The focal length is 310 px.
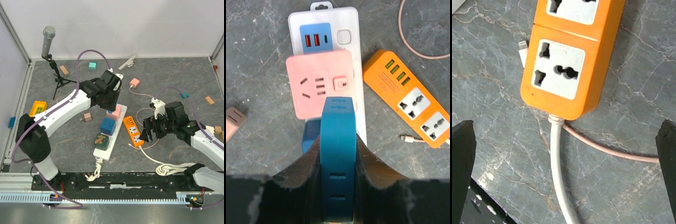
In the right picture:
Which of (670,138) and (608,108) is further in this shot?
(608,108)

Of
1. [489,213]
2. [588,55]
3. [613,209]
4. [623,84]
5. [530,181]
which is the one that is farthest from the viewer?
[489,213]

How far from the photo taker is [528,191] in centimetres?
27.3

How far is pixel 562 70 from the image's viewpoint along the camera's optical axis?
0.208m

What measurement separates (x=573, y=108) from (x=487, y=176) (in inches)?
5.01

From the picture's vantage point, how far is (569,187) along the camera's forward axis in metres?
0.255

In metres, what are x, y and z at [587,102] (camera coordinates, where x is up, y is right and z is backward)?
(0.006, 0.015, -0.205)

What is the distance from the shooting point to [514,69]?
0.254 meters

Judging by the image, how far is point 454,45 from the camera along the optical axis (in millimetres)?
274

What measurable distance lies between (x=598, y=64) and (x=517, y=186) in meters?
0.138

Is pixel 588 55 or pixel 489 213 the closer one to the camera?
pixel 588 55

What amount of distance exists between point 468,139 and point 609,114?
0.117 meters

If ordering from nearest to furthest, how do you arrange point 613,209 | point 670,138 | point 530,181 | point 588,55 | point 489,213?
1. point 670,138
2. point 588,55
3. point 613,209
4. point 530,181
5. point 489,213

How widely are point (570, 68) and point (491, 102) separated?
9.5 centimetres

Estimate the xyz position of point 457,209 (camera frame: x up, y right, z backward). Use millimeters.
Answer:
(-38, -42, -127)

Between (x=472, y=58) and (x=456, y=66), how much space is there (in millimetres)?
20

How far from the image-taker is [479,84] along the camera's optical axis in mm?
272

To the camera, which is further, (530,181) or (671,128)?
(530,181)

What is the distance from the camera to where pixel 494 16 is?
0.251 m

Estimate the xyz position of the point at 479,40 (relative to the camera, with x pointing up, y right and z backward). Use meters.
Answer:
(0.060, -0.071, -0.262)

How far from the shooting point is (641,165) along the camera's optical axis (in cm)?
22.7

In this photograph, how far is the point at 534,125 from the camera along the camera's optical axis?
0.257 m

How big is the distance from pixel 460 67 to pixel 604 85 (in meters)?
0.133
